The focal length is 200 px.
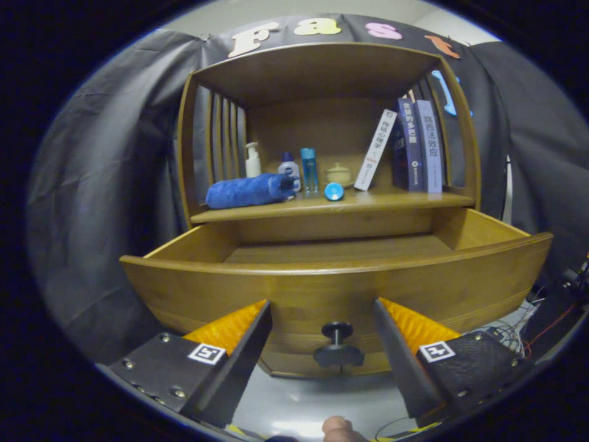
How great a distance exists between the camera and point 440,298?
123 millimetres

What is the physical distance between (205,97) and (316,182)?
0.68 metres

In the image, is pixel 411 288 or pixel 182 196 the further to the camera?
pixel 182 196

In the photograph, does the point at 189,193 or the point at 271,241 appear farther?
the point at 271,241

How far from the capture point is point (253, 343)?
0.312 ft

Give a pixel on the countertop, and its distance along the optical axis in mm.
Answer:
(406, 201), 287 mm

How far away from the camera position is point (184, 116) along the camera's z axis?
304 mm

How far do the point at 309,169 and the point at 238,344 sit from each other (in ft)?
1.75

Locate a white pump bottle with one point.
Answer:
[253,161]

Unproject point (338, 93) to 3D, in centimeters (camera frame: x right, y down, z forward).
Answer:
(12.1, -47.6, 51.1)

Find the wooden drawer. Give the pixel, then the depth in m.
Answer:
(418, 288), 0.125 m

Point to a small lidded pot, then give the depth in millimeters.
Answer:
[338,174], 520 millimeters

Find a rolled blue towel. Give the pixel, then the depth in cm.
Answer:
(246, 190), 37.4 cm

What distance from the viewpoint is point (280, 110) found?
0.59m

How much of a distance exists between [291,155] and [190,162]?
0.32 meters

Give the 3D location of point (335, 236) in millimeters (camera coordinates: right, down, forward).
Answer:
(95, 41, 458)

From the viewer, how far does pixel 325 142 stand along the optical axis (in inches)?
23.77

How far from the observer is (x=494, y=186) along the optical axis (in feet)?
1.89

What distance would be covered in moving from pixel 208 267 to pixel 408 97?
692 mm

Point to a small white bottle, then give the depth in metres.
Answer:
(289, 167), 0.570 metres

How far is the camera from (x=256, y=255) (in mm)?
418

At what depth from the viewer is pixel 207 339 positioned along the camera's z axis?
0.08 m
